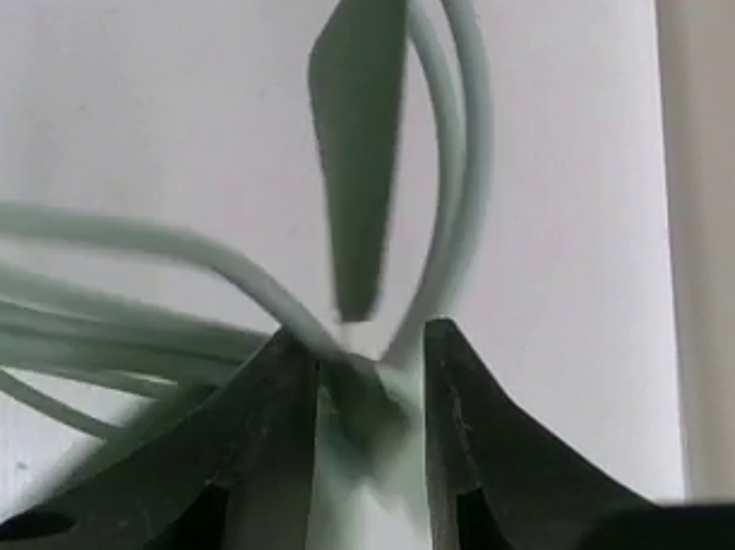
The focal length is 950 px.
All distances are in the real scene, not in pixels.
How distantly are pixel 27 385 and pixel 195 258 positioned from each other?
10.5 centimetres

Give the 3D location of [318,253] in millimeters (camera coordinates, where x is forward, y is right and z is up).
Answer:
(559, -29, 13)

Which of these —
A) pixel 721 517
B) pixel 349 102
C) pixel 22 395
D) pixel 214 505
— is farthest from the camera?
pixel 22 395

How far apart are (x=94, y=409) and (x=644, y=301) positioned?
1.297 feet

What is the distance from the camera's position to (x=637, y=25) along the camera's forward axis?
70.8 cm

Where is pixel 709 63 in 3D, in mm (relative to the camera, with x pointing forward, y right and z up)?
(694, 256, 158)

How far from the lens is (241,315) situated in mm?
534

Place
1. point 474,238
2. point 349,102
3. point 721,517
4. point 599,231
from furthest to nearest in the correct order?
1. point 599,231
2. point 474,238
3. point 349,102
4. point 721,517

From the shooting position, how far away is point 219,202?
0.532 m

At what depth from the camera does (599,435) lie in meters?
0.652

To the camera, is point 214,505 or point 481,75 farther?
point 481,75

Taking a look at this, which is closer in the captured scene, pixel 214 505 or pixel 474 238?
pixel 214 505

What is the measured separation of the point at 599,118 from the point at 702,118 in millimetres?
86

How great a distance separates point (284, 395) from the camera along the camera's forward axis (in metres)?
0.123

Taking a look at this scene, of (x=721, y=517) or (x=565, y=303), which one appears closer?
(x=721, y=517)

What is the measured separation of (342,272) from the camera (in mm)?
182

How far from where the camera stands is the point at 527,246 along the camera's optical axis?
636mm

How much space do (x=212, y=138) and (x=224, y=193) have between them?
0.104 feet

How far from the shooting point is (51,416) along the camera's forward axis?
1.550ft

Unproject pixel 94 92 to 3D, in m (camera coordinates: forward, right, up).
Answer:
(0.504, -0.144, 0.097)

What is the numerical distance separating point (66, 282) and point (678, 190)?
1.523 ft

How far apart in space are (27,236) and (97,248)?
3.5 cm

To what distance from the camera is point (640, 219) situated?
69.0cm
